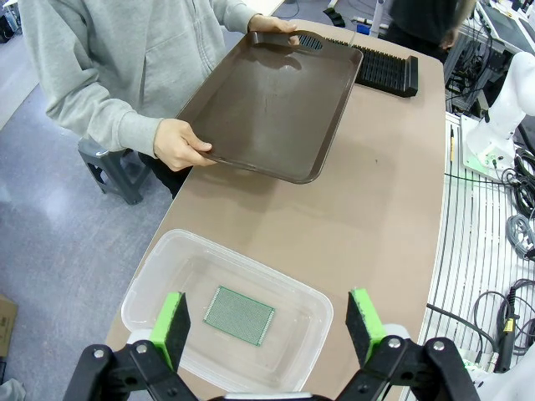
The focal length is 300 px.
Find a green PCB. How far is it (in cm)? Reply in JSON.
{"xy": [240, 314], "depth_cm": 54.5}
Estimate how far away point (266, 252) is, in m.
0.600
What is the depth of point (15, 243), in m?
1.492
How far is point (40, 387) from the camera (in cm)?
109.6
